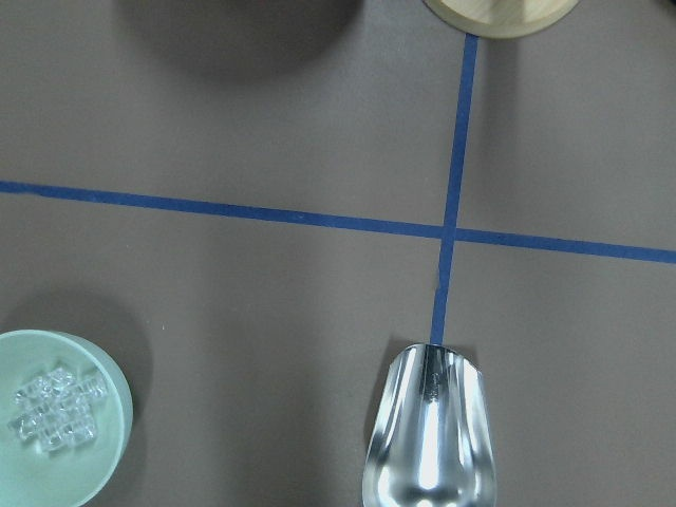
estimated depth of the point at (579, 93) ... 38.0 centimetres
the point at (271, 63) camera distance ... 39.0 centimetres
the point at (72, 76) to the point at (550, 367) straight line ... 45.0 centimetres
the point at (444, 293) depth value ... 38.7 centimetres
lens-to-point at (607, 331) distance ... 38.2 centimetres
